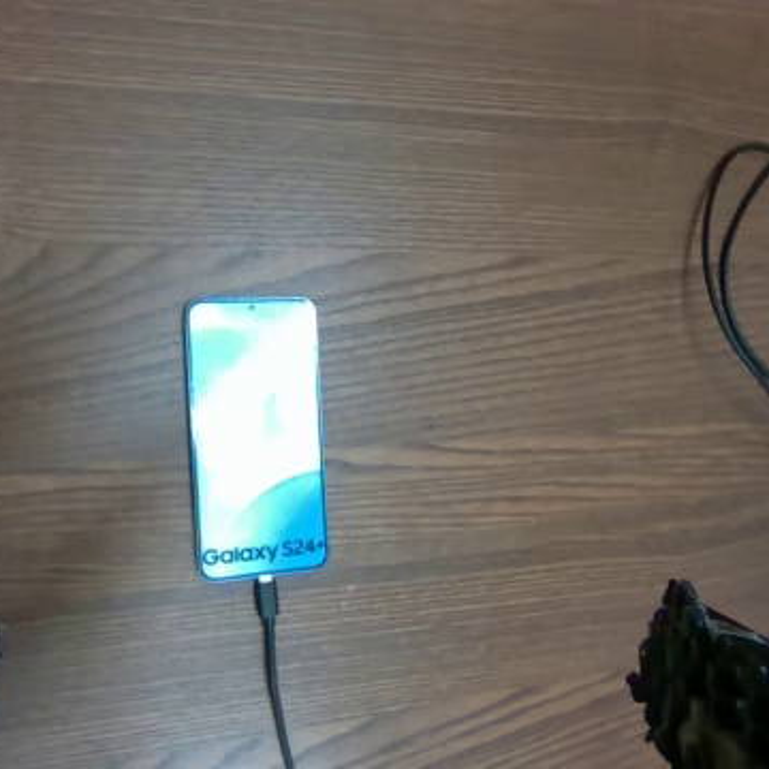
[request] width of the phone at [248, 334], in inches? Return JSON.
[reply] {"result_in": 2.9}
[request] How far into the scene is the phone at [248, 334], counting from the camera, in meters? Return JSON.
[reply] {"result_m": 0.399}
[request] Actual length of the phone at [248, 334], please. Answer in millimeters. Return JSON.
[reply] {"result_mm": 156}
